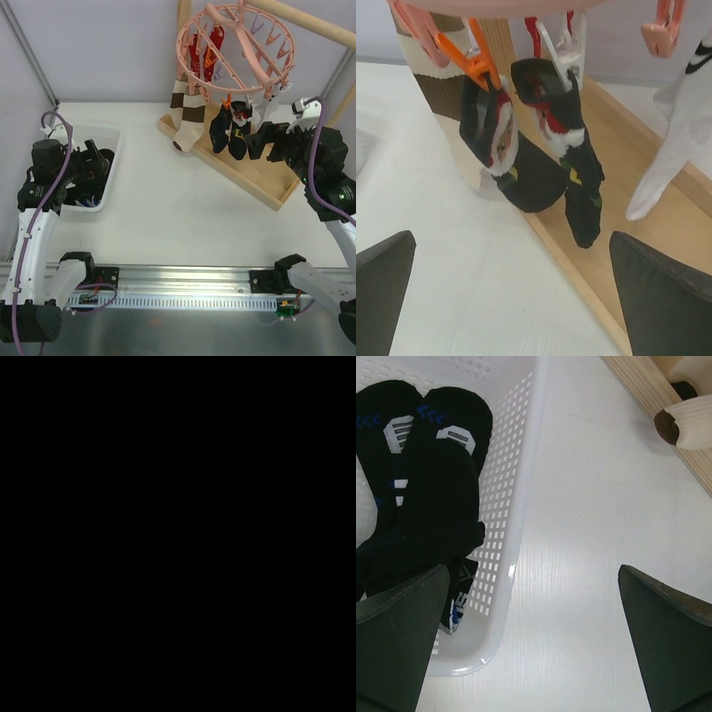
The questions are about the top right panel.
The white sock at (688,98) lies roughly 23 centimeters from the fingertips.
